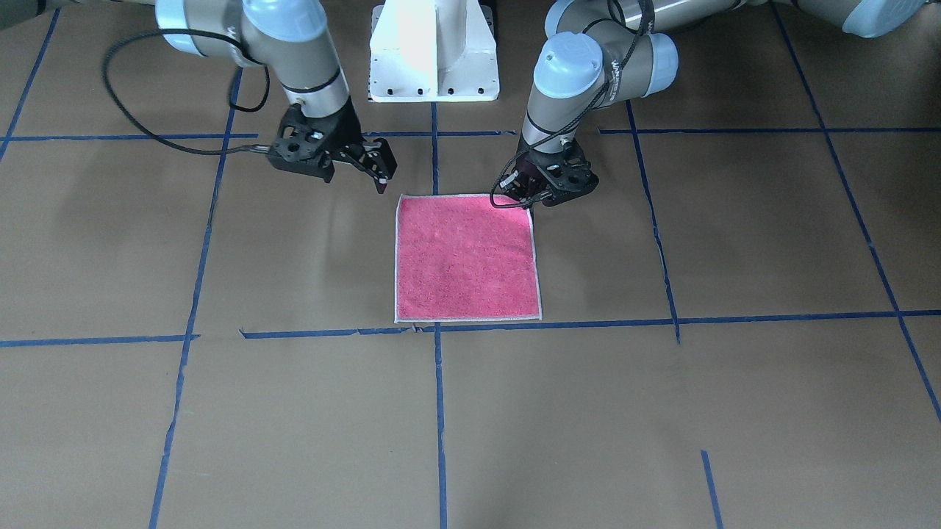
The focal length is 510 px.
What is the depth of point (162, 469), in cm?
73.0
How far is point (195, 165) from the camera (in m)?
0.941
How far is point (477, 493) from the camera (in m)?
0.736
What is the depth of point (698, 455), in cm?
76.5
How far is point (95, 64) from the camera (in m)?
1.046
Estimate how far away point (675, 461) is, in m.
0.759
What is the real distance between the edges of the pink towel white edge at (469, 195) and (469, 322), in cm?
23.8
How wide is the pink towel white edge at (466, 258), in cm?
24.6
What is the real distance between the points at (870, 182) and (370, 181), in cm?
97.8
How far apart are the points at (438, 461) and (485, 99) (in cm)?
69.1
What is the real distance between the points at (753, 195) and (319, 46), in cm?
82.1
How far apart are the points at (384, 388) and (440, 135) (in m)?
0.499
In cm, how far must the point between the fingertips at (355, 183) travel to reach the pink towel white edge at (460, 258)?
21.8
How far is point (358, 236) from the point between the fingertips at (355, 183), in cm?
11.9
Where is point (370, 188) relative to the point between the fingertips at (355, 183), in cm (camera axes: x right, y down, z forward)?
-0.4, -1.4, 13.7
